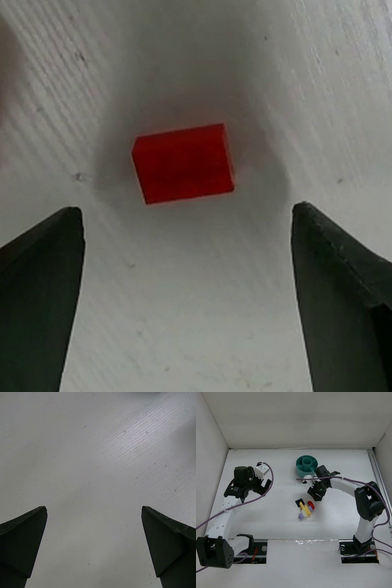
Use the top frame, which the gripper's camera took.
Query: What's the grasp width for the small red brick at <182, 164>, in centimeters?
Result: 2.4cm
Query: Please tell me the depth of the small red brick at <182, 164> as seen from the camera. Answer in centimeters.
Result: 14.7cm
